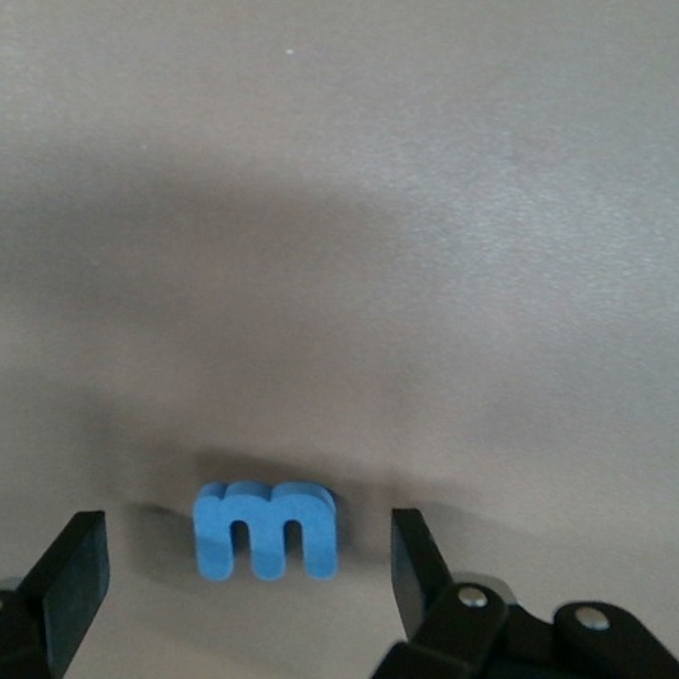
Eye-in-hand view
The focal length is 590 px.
the depth at the small blue letter? Report lengths in mm. Digits only. 150
The small blue letter: lateral and vertical shift needed to align the TCP? Report lengths in mm. Digits only. Count right and up as positive. (3, 13)
